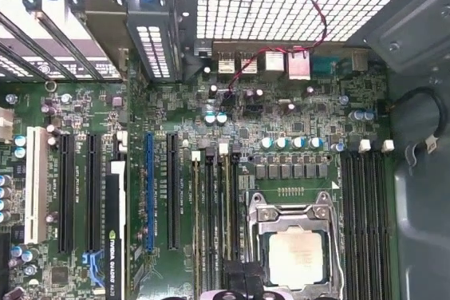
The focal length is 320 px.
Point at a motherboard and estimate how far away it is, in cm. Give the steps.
Pixel: (168, 181)
Opposite edges: (5, 213), (390, 163)
Span in pixels = sqrt((390 - 5)^2 + (213 - 163)^2) = 388 px
Real span ≈ 31.0 cm
Depth = focal length * real span / span in pixels = 320 * 31.0 / 388 = 25.6 cm
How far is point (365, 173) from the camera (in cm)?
26.4
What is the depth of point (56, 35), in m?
0.174
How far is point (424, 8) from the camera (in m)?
0.172
